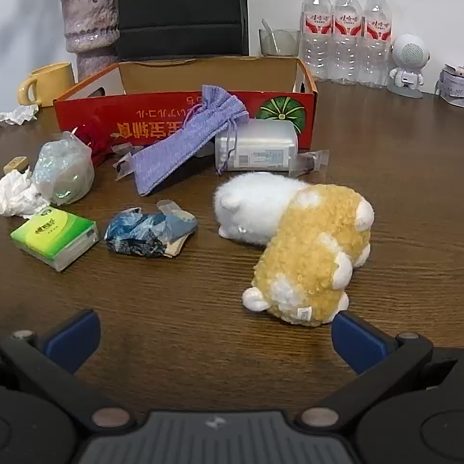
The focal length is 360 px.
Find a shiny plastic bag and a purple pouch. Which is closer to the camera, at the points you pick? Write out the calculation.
Shiny plastic bag: pixel (63, 171), depth ≈ 30.5 cm
Purple pouch: pixel (188, 140), depth ≈ 34.0 cm
Compare the depths: 30.5 < 34.0
Closer: shiny plastic bag
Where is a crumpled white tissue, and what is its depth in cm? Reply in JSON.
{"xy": [16, 195], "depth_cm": 32.4}
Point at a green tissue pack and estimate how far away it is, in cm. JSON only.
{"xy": [55, 237], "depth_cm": 26.4}
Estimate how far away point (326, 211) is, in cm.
21.5
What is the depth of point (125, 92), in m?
0.617
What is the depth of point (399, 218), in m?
0.299
